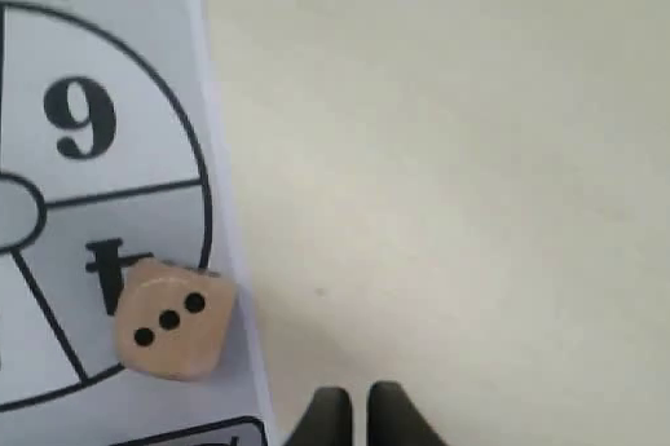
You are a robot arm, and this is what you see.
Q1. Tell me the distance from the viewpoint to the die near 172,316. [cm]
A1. 17.4 cm

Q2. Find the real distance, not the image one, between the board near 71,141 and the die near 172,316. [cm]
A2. 6.5 cm

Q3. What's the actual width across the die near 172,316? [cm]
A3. 2.9 cm

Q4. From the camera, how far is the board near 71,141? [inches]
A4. 7.6 in

